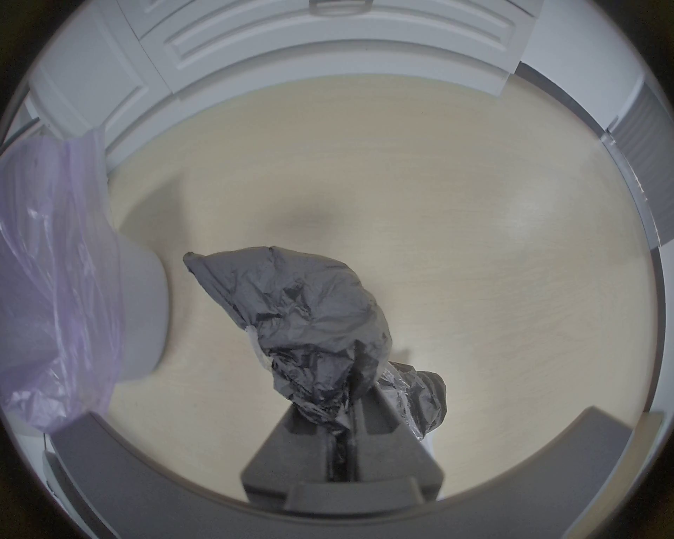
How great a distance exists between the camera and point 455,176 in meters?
0.185

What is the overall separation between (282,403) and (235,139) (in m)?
0.365

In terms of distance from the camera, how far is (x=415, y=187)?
18.3cm

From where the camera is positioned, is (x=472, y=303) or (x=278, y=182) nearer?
(x=472, y=303)

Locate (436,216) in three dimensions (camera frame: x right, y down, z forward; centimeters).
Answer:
(10.4, -5.6, 17.2)

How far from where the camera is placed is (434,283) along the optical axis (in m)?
0.156

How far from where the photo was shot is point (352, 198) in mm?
184

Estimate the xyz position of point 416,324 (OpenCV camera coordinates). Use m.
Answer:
(0.070, 0.047, 0.148)

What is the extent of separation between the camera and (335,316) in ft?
0.201

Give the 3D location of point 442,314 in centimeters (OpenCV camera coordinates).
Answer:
(9.5, 4.0, 14.8)

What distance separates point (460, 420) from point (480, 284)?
13.5cm

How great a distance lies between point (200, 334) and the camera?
0.523ft

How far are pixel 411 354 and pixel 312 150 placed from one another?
25.4cm

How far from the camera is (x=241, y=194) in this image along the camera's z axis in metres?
0.199

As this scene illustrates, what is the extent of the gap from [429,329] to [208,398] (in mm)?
232

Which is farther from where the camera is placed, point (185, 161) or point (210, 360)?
point (185, 161)

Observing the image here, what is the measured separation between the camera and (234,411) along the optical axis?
0.137 m

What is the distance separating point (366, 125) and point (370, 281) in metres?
0.223

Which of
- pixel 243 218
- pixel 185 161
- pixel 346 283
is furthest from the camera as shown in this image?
pixel 185 161

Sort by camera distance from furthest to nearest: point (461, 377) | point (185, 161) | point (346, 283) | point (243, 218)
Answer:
1. point (185, 161)
2. point (243, 218)
3. point (461, 377)
4. point (346, 283)

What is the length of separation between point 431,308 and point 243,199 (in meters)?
0.235

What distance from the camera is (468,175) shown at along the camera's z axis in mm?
184

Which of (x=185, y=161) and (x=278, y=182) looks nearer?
(x=278, y=182)
